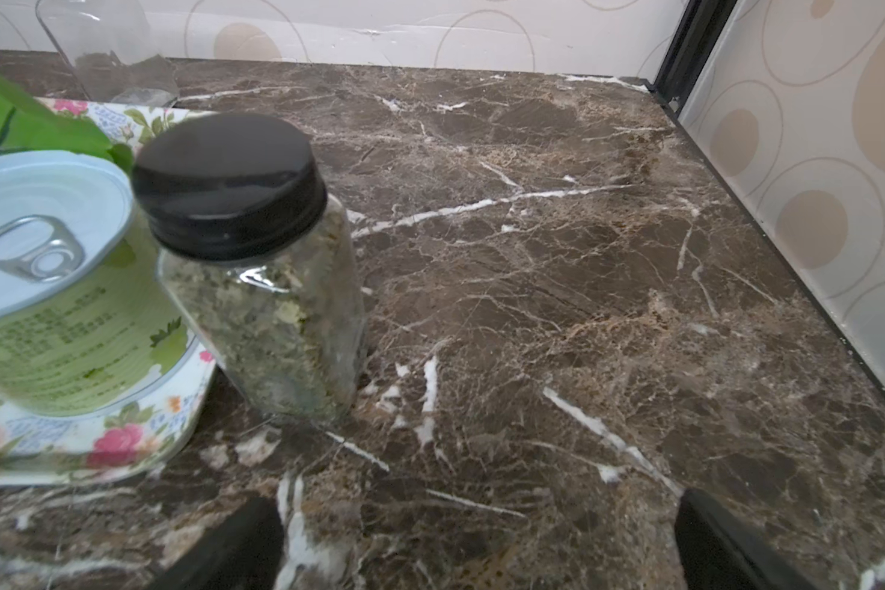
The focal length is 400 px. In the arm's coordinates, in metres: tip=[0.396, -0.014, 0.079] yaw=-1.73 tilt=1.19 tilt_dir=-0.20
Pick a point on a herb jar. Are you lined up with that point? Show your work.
Herb jar: pixel (262, 304)
Spot straight below the gripper: (458, 570)
Error right in the picture ≈ -0.061 m
Error up in the picture ≈ 0.044 m
Picture right, in the arm's axes = (cos(yaw), sin(yaw)) = (cos(-1.73), sin(-1.73)) = (-0.159, -0.987)
Picture up, in the arm's axes = (-sin(yaw), cos(yaw)) = (0.987, -0.159)
Move = error right · picture right + error up · picture up = -0.061 · (-0.159, -0.987) + 0.044 · (0.987, -0.159) = (0.053, 0.053) m
Target = tip + move = (0.396, -0.014) + (0.053, 0.053) = (0.449, 0.039) m
Length of the move = √(0.053² + 0.053²) = 0.075 m
Lined up (within 0.02 m)? 0.075 ≥ 0.02, so no
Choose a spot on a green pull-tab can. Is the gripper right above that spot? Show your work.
Green pull-tab can: pixel (24, 279)
Spot straight below the gripper: (458, 570)
Error right in the picture ≈ -0.139 m
Error up in the picture ≈ 0.056 m
Picture right, in the arm's axes = (cos(yaw), sin(yaw)) = (cos(-1.73), sin(-1.73)) = (-0.159, -0.987)
Picture up, in the arm's axes = (-sin(yaw), cos(yaw)) = (0.987, -0.159)
Move = error right · picture right + error up · picture up = -0.139 · (-0.159, -0.987) + 0.056 · (0.987, -0.159) = (0.077, 0.128) m
Target = tip + move = (0.396, -0.014) + (0.077, 0.128) = (0.473, 0.114) m
Length of the move = √(0.077² + 0.128²) = 0.149 m
Lined up (within 0.02 m)? 0.149 ≥ 0.02, so no
